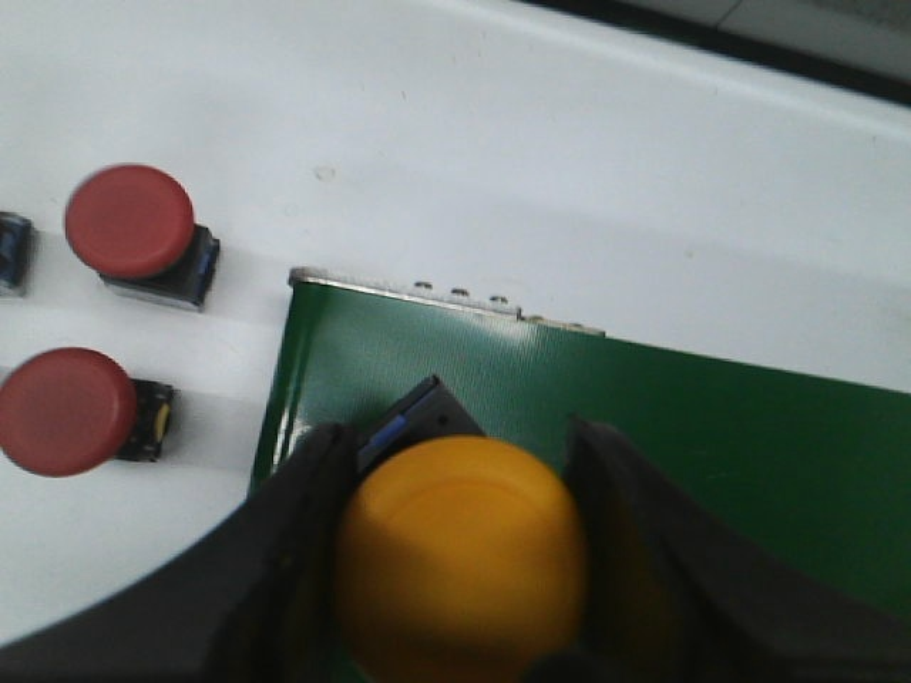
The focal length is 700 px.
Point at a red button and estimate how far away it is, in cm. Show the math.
Pixel: (67, 401)
Edge pixels: (68, 349), (68, 474)
Apparent size = 474 − 349 = 125 px
Real size ≈ 3.6 cm
Distance from the camera = focal length × real size / apparent size = 700 × 3.6 / 125 = 20.2 cm
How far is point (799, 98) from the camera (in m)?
0.383
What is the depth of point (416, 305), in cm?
24.0
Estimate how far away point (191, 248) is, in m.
0.257
